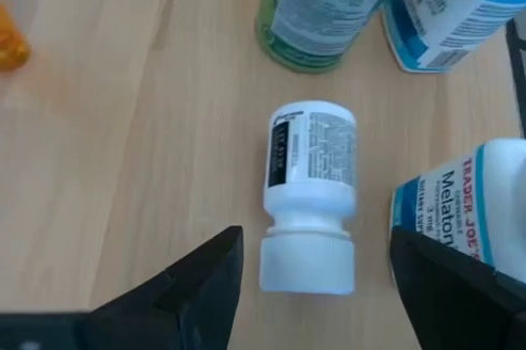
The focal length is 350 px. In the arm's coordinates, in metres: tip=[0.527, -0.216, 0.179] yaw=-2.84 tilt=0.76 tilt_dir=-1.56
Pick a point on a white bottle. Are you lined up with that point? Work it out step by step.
White bottle: pixel (307, 197)
Going straight down, the gripper lands at: (312, 250)
Error right in the image ≈ -0.002 m
Error up in the image ≈ 0.016 m
Image right, in the arm's axes = (cos(yaw), sin(yaw)) = (cos(-2.84), sin(-2.84)) = (-0.955, -0.297)
Image up, in the arm's axes = (-sin(yaw), cos(yaw)) = (0.297, -0.955)
Move = error right × image right + error up × image up = -0.002 × (-0.955, -0.297) + 0.016 × (0.297, -0.955) = (0.007, -0.015) m
Target = tip + move = (0.527, -0.216) + (0.007, -0.015) = (0.534, -0.231) m
Length of the move = √(0.007² + (-0.015)²) = 0.017 m
Lined up (within 0.02 m)? 0.017 < 0.02, so yes
